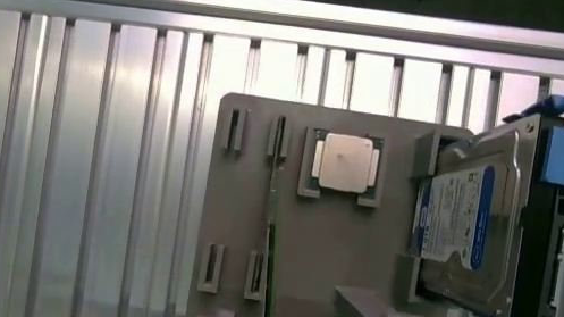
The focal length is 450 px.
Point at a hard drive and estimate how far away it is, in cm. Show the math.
Location: (490, 222)
Opposite edges: (477, 313), (506, 124)
Size in pixels = √((506 − 477)² + (313 − 124)²) = 191 px
Physical size ≈ 10.1 cm
Distance = focal length × physical size / size in pixels = 450 × 10.1 / 191 = 23.8 cm
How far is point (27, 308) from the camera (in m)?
0.373
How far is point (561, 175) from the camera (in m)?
0.203
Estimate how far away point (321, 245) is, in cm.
35.7
